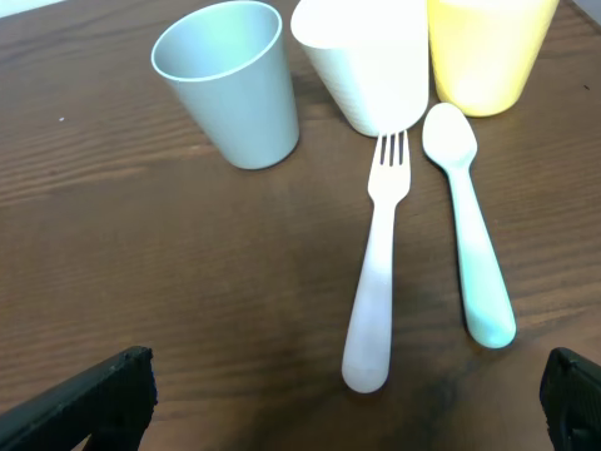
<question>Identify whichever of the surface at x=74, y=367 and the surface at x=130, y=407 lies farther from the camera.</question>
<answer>The surface at x=74, y=367.</answer>
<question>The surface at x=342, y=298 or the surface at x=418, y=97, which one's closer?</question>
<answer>The surface at x=342, y=298.</answer>
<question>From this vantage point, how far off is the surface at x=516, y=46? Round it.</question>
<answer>8 in.</answer>
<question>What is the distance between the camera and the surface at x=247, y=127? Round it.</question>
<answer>10 in.</answer>
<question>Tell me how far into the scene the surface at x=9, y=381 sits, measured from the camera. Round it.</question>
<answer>9 in.</answer>
